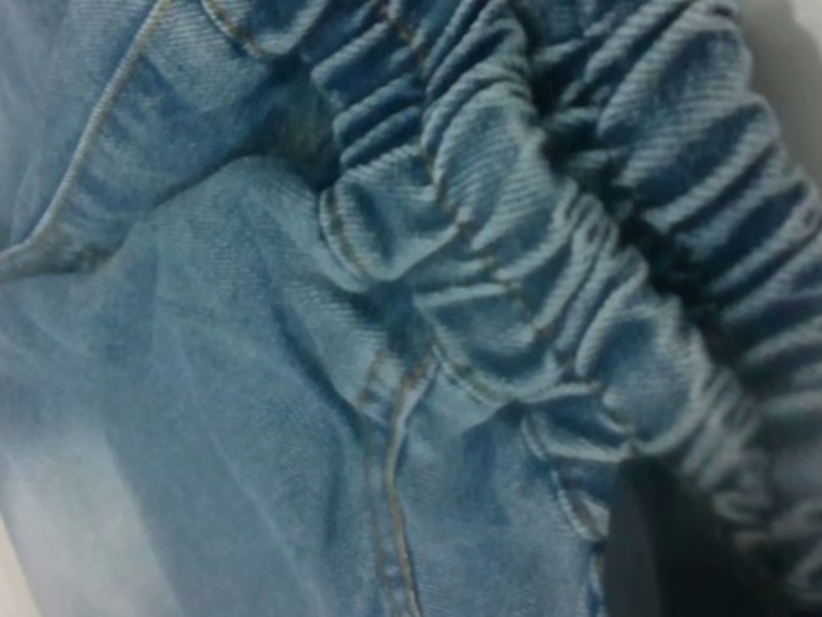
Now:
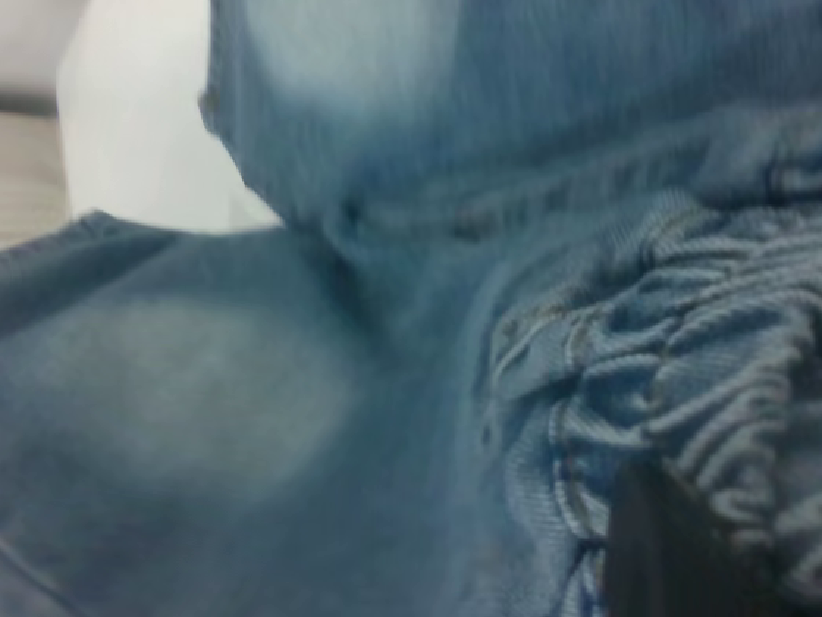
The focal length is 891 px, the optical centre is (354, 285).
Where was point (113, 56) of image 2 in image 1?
out of view
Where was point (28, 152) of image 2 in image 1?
out of view
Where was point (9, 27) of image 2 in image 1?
out of view
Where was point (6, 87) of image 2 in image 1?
out of view
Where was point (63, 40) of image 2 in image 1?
out of view
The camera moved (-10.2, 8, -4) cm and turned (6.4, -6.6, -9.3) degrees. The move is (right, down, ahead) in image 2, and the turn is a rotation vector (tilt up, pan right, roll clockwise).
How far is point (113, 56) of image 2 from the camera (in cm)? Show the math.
In image 1: out of view, so can't triangulate
Depth by eye ≈ 74.6 cm
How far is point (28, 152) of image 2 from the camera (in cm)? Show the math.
In image 1: out of view, so can't triangulate
Depth by eye ≈ 98.5 cm
